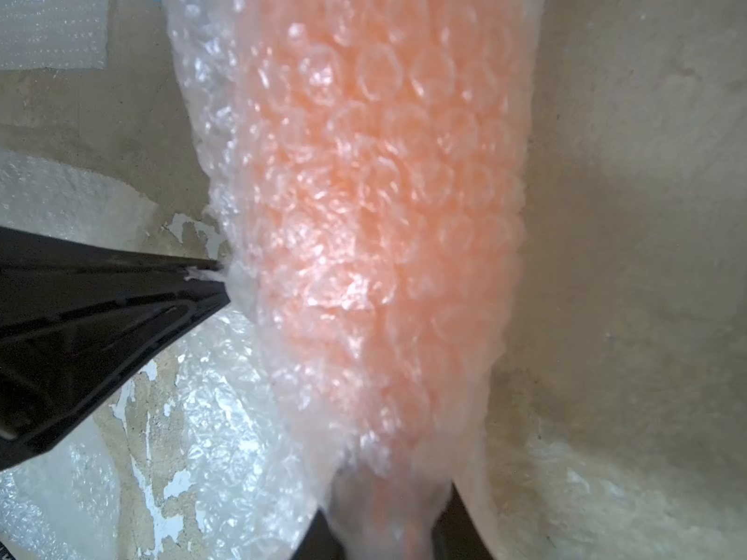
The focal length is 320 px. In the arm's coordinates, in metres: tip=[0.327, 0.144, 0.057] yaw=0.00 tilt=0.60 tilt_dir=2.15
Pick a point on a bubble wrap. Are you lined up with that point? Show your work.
Bubble wrap: pixel (57, 36)
Going straight down, the gripper lands at: (430, 404)
Error right in the picture ≈ -0.293 m
Error up in the picture ≈ 0.229 m
Picture right, in the arm's axes = (cos(yaw), sin(yaw)) = (cos(0.00), sin(0.00)) = (1.000, 0.000)
Picture up, in the arm's axes = (-sin(yaw), cos(yaw)) = (0.000, 1.000)
Move = error right × picture right + error up × picture up = -0.293 × (1.000, 0.000) + 0.229 × (0.000, 1.000) = (-0.293, 0.229) m
Target = tip + move = (0.327, 0.144) + (-0.293, 0.229) = (0.034, 0.373) m
Distance to move = √((-0.293)² + 0.229²) = 0.372 m
Lined up (within 0.02 m)? 0.372 ≥ 0.02, so no
